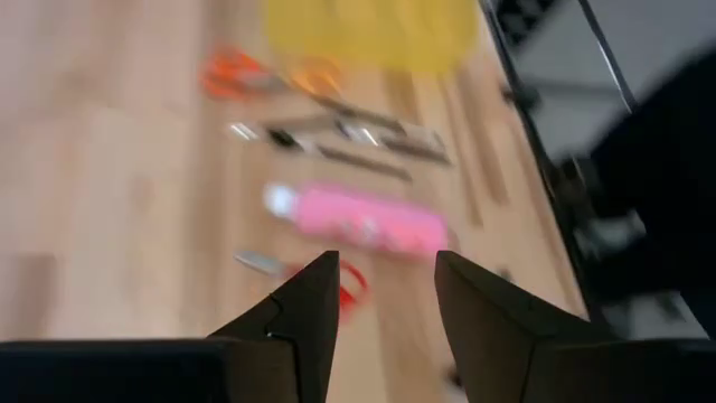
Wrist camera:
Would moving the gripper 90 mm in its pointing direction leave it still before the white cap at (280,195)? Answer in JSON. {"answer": true}
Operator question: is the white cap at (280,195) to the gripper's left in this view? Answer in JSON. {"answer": true}
